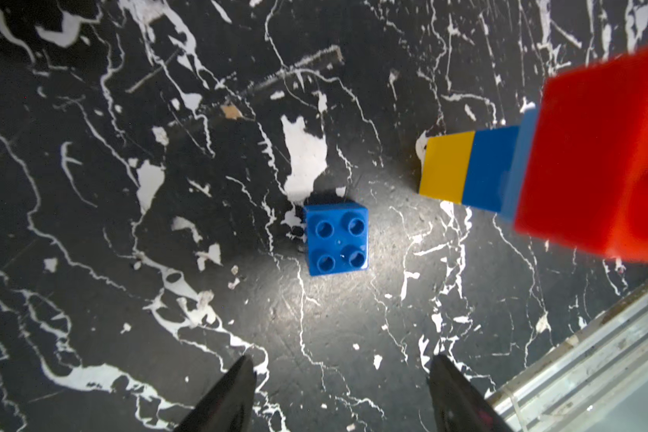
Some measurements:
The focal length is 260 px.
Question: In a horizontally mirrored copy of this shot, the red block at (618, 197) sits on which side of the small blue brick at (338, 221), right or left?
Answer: Left.

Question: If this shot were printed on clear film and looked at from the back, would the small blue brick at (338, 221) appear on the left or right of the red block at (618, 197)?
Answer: Right.

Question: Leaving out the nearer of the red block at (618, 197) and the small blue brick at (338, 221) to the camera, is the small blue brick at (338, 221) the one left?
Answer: Yes.

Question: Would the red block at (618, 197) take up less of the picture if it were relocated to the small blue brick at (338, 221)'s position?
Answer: Yes.

